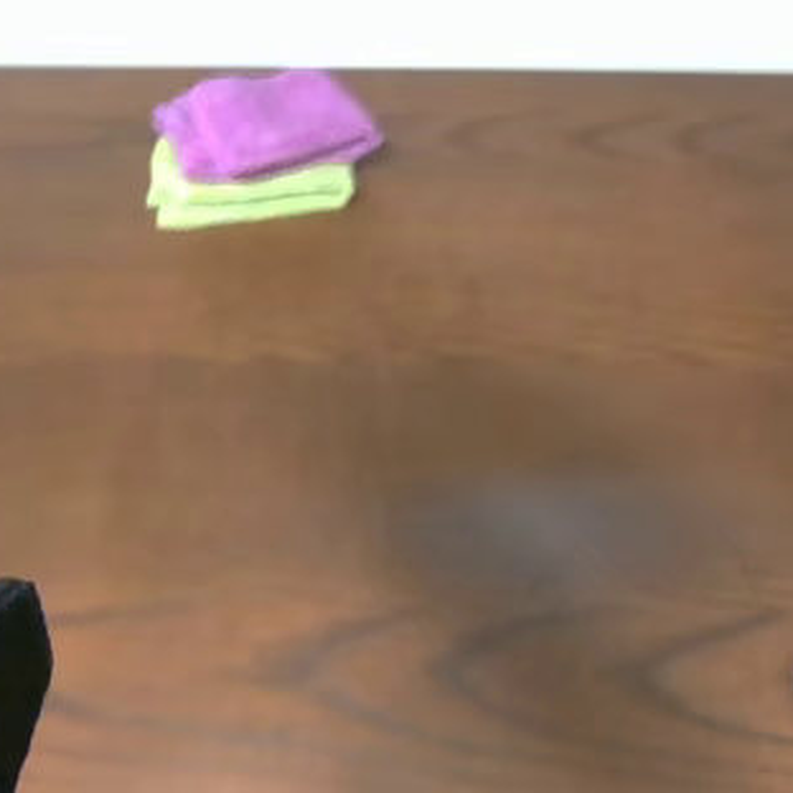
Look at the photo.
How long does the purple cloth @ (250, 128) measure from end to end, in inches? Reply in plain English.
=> That's around 6.2 inches.
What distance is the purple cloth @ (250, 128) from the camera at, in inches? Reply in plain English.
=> The purple cloth @ (250, 128) sits about 25.6 inches away.
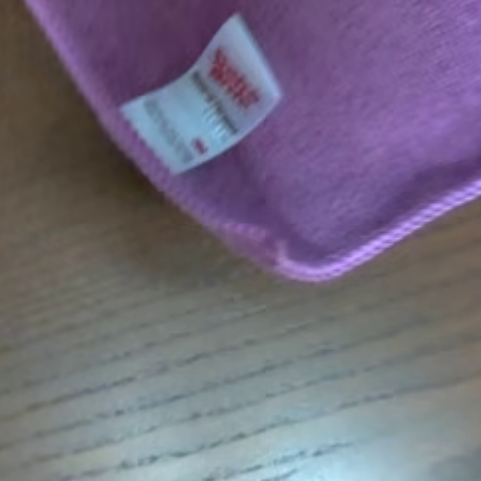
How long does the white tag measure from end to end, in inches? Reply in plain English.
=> That's around 1.3 inches.
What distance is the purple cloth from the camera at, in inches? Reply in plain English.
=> The purple cloth sits about 6.1 inches away.
